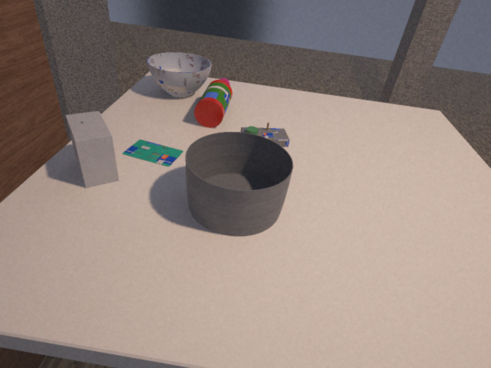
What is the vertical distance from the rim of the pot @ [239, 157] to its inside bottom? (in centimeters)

7 centimetres.

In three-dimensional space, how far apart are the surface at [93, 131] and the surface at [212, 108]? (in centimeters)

24 centimetres.

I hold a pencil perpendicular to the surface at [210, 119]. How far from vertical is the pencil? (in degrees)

90 deg.

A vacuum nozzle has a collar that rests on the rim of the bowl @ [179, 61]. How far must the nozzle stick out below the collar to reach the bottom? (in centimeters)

7 centimetres.

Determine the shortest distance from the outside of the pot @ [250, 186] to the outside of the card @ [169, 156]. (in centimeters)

7 centimetres.

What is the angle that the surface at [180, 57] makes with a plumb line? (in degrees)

11 deg.

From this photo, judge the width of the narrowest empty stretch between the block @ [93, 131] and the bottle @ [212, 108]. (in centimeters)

18 centimetres.

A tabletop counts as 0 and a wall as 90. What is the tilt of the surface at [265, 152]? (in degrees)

89 deg.

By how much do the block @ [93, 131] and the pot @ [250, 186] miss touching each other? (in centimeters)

11 centimetres.

